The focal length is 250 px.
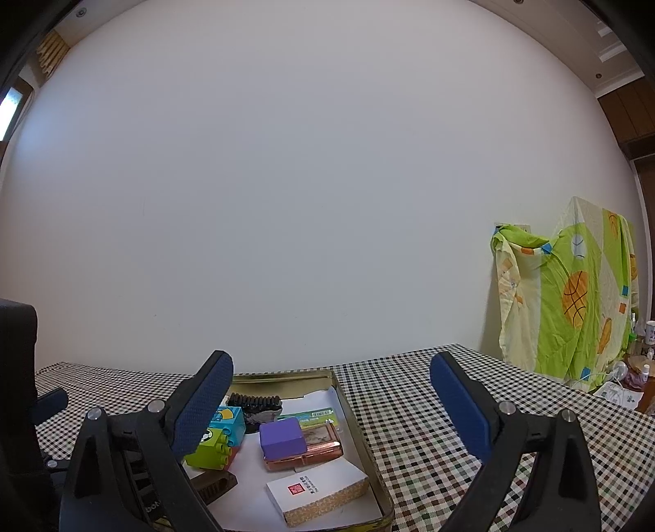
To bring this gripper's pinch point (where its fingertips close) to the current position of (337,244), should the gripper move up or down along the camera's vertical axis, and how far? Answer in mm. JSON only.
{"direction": "up", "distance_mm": 103}

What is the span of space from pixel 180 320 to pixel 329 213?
0.385m

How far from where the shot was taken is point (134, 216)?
0.445 meters

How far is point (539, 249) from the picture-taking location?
465mm

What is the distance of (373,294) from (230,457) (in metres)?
0.401

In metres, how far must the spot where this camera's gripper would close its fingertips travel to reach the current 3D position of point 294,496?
0.124

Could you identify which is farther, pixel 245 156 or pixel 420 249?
pixel 420 249

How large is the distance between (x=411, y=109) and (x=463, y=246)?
359mm

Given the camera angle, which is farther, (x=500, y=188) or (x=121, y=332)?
(x=500, y=188)

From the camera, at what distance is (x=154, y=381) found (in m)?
0.409

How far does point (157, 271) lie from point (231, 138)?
1.067ft

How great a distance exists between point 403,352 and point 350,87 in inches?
24.66

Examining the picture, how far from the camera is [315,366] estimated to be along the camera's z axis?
508mm

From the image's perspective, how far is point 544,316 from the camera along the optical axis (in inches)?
18.11

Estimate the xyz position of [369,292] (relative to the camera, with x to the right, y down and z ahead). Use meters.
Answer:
(0.084, 0.028, 0.514)

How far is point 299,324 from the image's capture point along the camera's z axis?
50.1cm

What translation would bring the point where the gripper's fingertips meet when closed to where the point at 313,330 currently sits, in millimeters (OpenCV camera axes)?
(-30, 68, 375)

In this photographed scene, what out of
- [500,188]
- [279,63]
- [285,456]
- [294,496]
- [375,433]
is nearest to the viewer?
[294,496]

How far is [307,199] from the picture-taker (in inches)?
19.19

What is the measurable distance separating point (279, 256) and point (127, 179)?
17.17 inches

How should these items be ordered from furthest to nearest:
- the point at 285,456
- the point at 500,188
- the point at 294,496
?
the point at 500,188 → the point at 285,456 → the point at 294,496

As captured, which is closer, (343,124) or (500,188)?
(343,124)

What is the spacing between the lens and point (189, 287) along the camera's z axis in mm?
471

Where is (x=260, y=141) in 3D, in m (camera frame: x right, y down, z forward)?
(-0.141, -0.286, 0.465)

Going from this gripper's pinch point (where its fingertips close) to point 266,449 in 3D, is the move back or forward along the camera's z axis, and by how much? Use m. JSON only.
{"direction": "forward", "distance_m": 0.045}

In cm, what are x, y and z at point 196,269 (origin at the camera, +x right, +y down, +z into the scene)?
(-26.8, -1.7, 47.1)

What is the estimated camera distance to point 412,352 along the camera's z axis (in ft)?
1.724
